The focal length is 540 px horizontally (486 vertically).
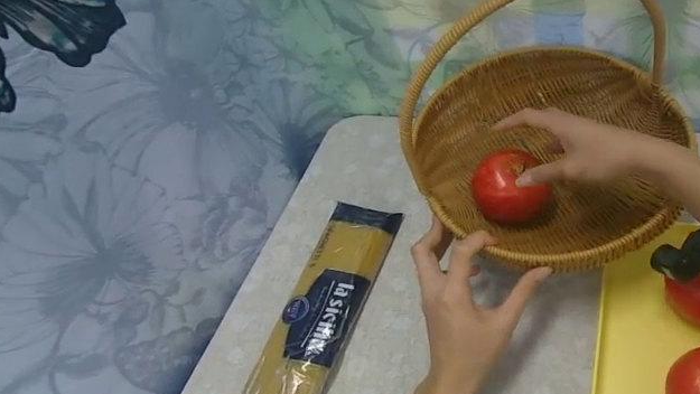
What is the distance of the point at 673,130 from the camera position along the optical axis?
18.49 inches

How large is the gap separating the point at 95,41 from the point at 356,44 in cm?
25.5

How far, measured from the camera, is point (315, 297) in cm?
56.1

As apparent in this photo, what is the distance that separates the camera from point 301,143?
2.555 ft

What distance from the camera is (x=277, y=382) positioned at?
1.721ft

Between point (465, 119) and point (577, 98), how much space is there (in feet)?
0.42

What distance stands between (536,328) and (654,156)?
0.735ft

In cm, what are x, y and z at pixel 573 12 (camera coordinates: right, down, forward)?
(21.8, -20.9, 50.2)

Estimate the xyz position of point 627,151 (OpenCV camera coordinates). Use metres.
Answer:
(0.206, -0.039, 0.372)

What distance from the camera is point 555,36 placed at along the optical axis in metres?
0.53

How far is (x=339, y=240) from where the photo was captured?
601 millimetres

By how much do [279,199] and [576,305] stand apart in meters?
0.37

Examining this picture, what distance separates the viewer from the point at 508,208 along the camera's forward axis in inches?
20.38

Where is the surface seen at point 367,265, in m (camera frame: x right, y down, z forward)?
(0.018, 0.080, 0.581)

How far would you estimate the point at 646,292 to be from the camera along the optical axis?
0.47 m

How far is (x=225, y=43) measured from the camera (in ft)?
2.05
